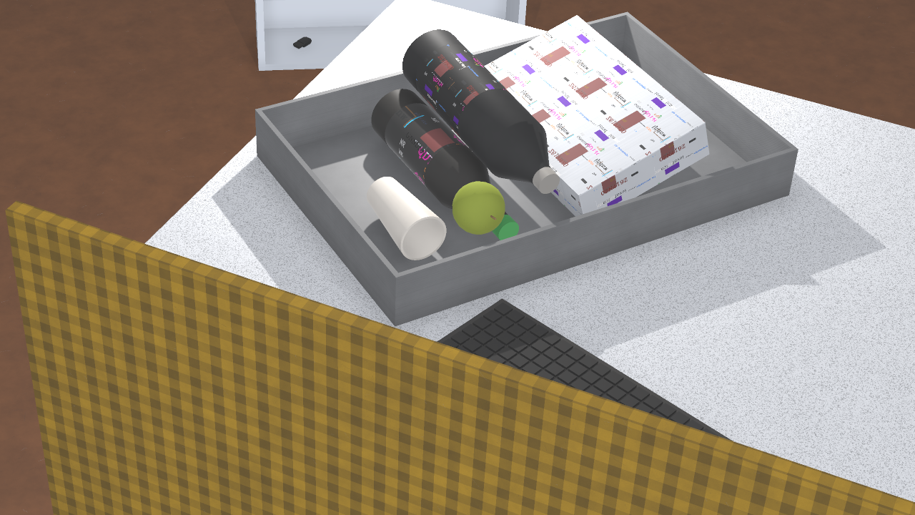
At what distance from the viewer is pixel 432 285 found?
1.977 meters

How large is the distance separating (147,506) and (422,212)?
48.8 cm

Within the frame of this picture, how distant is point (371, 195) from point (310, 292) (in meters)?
0.166

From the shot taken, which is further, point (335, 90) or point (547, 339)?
point (335, 90)

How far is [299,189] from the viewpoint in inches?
84.31

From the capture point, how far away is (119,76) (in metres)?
3.935

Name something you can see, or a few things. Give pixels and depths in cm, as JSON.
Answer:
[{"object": "cup", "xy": [406, 219], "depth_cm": 205.1}, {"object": "bottle", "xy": [480, 109], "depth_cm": 212.2}]

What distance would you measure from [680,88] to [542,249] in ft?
1.514

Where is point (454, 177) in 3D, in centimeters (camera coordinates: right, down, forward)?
(-0.3, -10.3, 211.8)

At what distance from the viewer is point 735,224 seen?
217.3 cm

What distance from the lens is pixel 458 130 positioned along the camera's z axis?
2.156m

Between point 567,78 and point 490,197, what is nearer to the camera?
point 490,197

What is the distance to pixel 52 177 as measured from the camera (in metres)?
3.606

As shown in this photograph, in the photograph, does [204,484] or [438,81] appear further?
[438,81]

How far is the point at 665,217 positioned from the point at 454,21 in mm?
599

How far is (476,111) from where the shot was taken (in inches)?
83.63

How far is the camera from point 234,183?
2.200 meters

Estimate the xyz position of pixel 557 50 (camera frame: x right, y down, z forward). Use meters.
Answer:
(0.139, -0.289, 2.317)
